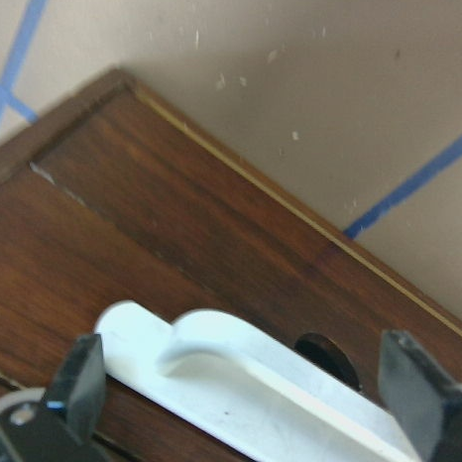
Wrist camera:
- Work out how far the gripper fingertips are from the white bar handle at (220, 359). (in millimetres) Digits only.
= 13
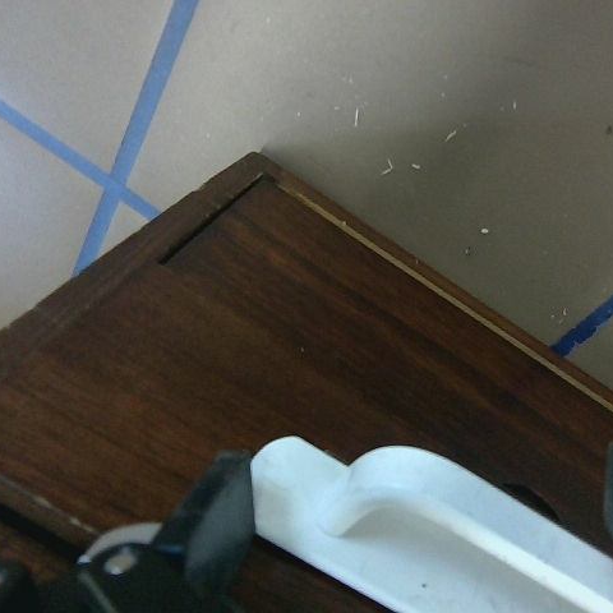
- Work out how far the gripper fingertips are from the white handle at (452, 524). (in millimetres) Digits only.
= 22
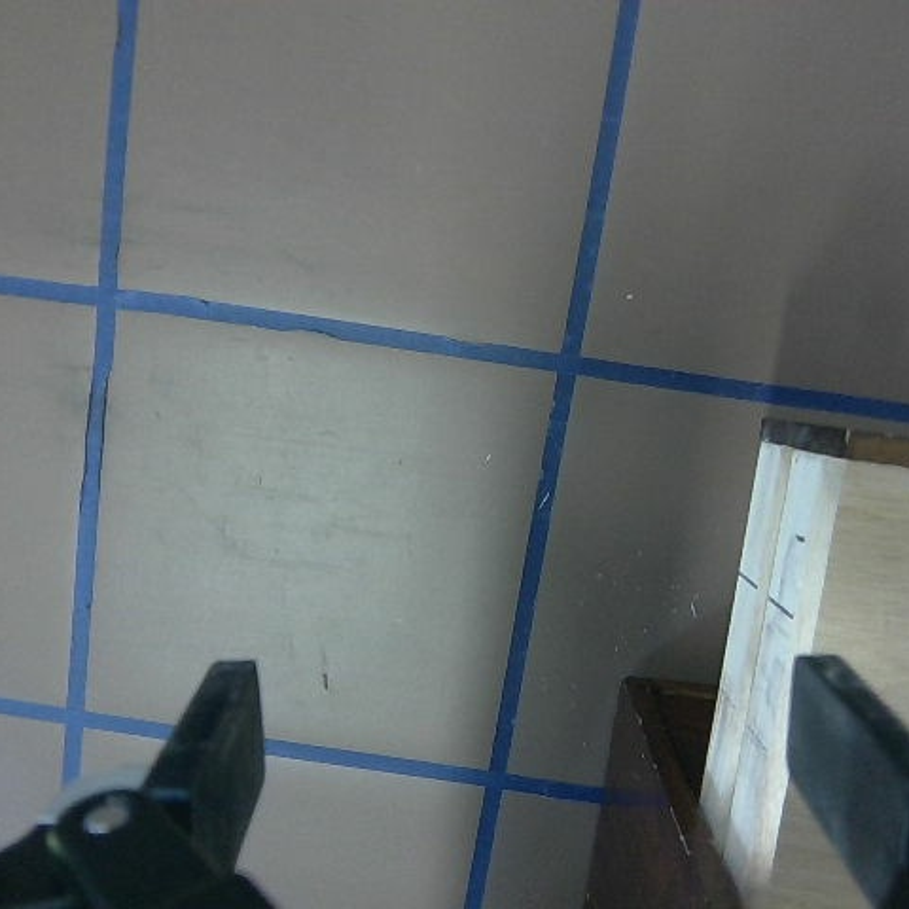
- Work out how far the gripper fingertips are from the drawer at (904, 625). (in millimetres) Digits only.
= 221
